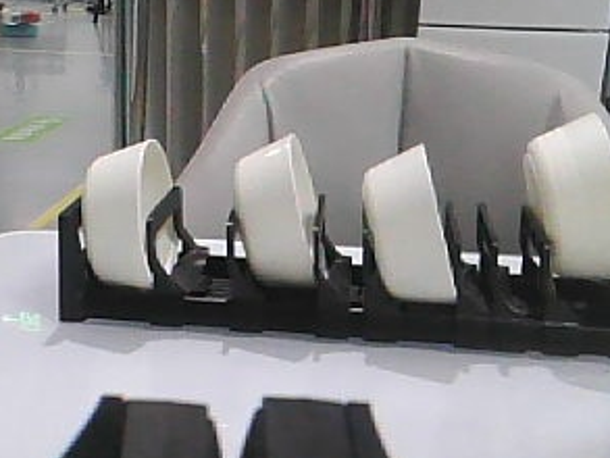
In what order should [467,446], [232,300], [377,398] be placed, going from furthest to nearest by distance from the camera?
[232,300]
[377,398]
[467,446]

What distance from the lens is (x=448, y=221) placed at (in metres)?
0.776

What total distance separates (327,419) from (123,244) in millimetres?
607

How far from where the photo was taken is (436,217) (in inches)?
26.79

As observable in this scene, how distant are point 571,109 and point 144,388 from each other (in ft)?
1.860

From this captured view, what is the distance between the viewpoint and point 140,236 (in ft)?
2.302

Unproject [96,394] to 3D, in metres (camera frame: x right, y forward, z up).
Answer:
(-0.126, 0.608, -0.100)

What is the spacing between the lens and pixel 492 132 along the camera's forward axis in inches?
40.26

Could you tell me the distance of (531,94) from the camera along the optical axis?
1018 mm

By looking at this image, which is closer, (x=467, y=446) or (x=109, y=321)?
(x=467, y=446)

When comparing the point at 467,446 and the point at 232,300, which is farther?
the point at 232,300

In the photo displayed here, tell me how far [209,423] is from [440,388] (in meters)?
0.546

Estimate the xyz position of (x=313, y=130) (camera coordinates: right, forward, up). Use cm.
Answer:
(0.8, 102.9, 9.9)

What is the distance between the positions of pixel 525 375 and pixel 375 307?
10.8cm

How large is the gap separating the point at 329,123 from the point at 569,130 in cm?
36.1

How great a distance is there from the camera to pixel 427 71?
105.1 centimetres

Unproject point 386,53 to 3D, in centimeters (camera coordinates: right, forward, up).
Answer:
(8.3, 106.1, 18.1)

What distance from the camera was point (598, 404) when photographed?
632mm

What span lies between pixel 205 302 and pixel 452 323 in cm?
17.1

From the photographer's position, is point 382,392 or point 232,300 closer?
point 382,392

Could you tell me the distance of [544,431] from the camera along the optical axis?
1.954 feet

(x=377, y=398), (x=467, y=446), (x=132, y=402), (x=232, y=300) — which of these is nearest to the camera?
(x=132, y=402)

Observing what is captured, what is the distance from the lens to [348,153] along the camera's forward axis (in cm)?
103.7
